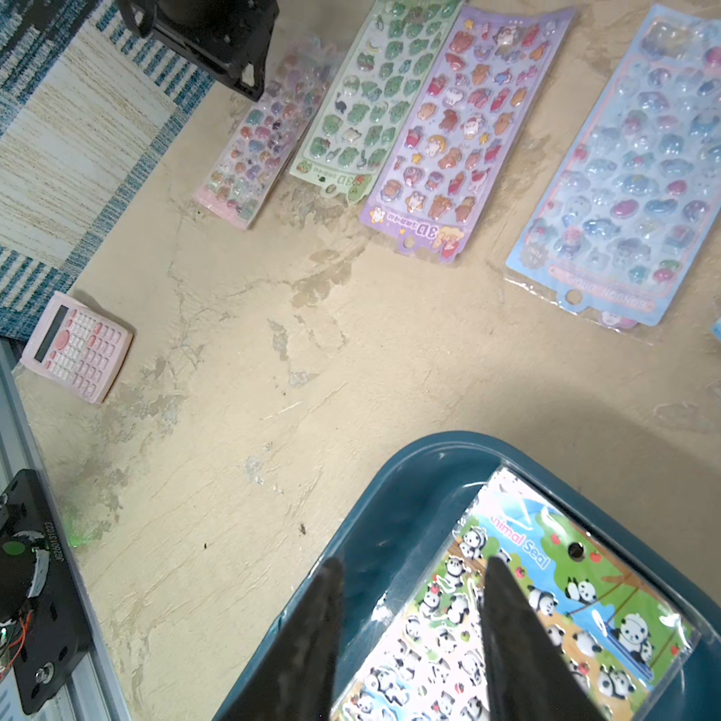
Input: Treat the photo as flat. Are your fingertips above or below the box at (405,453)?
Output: below
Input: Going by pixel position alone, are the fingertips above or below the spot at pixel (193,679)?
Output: above
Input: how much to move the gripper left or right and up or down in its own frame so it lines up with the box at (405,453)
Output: left: 4 mm / down: 35 mm
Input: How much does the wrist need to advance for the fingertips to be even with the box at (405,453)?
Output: about 90 mm
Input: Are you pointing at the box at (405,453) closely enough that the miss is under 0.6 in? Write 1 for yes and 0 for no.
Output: 0
